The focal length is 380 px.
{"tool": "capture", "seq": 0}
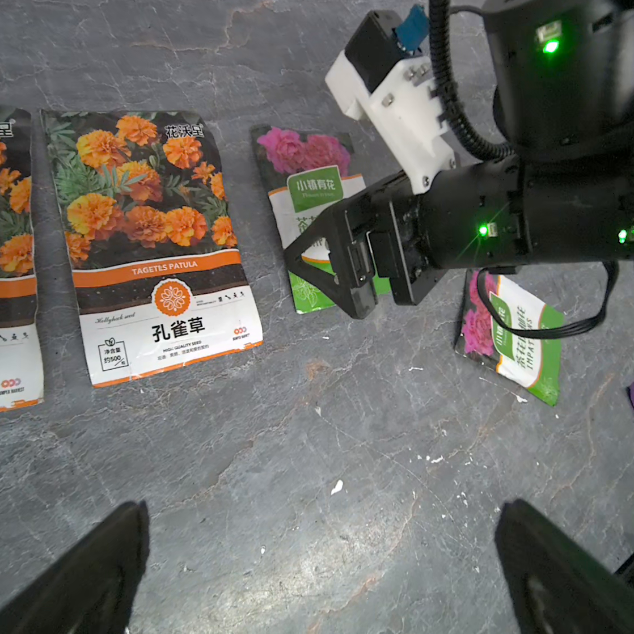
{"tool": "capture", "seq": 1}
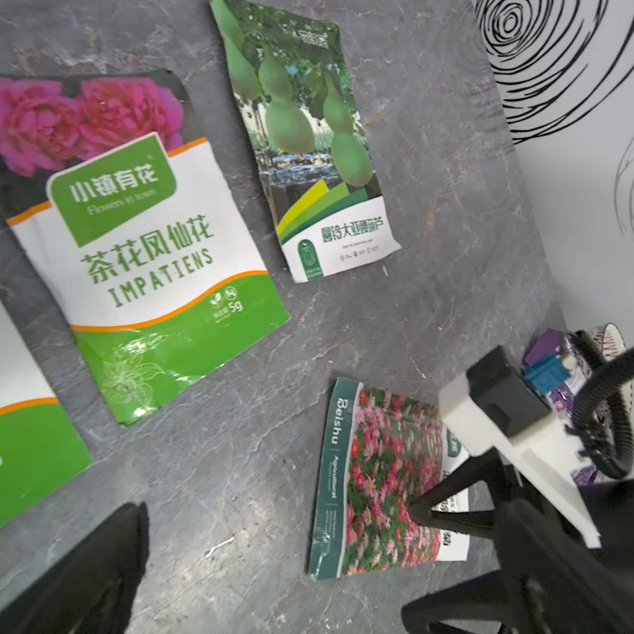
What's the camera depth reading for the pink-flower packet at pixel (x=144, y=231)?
about 185mm
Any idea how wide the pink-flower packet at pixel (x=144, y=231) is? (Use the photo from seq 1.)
about 104mm
